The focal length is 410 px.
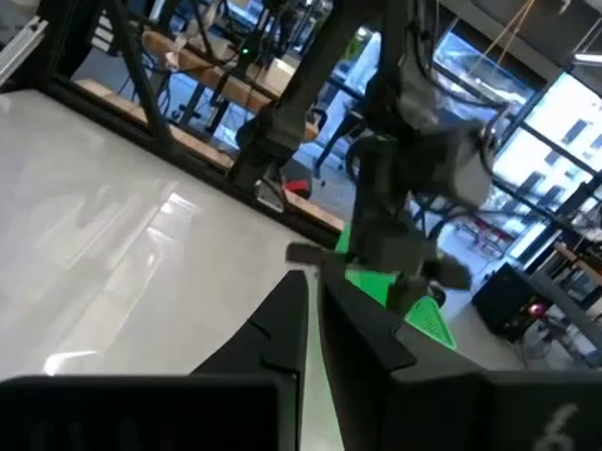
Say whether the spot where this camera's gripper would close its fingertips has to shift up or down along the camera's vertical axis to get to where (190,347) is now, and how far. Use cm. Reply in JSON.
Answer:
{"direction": "down", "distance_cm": 9.3}

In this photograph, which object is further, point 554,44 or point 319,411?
point 554,44

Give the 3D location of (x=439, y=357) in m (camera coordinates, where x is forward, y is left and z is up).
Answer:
(0.063, -0.021, -0.020)

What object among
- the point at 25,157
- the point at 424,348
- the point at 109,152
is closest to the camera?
the point at 424,348

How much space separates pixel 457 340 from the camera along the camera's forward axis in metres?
2.867

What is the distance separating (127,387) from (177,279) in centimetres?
42.3

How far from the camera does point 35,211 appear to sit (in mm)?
403

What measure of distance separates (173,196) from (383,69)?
33.8 cm

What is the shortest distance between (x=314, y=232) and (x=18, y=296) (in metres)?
0.491

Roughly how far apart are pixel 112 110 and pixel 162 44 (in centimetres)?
123.4

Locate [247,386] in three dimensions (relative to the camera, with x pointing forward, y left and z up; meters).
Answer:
(0.034, 0.005, -0.014)

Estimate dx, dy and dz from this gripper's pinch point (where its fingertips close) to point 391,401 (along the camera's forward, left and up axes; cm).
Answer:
(-5.1, -0.7, -0.7)

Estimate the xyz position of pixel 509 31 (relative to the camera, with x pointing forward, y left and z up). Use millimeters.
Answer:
(3911, -1976, 1837)

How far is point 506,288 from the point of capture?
137.24 inches

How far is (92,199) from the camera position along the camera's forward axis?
0.474 m

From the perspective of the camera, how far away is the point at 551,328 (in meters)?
3.474

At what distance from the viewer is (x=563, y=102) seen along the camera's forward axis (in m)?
4.106

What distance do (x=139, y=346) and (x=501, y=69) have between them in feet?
15.114

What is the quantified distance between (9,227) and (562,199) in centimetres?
501.9

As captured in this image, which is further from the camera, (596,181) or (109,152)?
(596,181)

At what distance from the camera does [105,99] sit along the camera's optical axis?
2.367ft

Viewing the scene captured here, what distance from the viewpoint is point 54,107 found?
2.030ft

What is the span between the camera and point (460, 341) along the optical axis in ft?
9.470

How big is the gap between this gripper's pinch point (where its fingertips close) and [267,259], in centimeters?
47.9

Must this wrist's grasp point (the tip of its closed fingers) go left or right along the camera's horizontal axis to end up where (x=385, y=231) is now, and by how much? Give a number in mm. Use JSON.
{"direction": "right", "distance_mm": 71}

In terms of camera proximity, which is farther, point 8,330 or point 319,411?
point 319,411

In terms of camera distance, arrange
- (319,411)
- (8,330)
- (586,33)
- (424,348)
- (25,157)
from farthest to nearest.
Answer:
(586,33) → (25,157) → (319,411) → (8,330) → (424,348)
